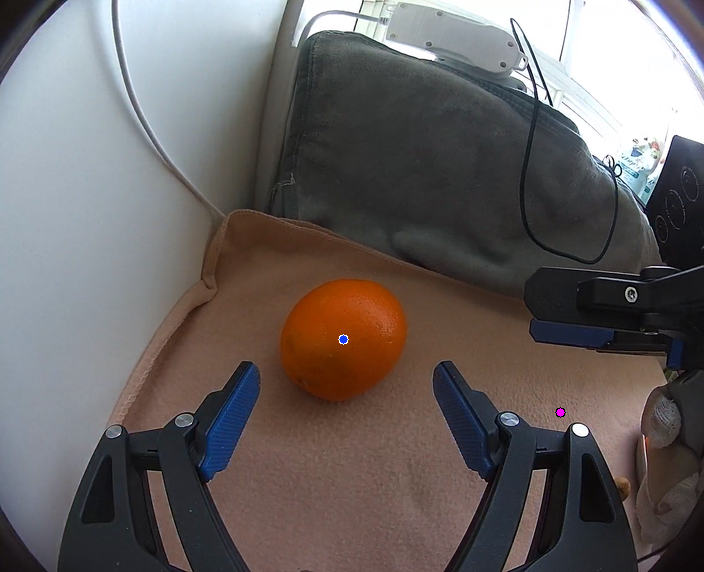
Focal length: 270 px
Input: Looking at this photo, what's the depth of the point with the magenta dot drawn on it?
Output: 167 millimetres
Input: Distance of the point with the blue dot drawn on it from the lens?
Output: 127 millimetres
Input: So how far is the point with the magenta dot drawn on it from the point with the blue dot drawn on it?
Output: 213 millimetres
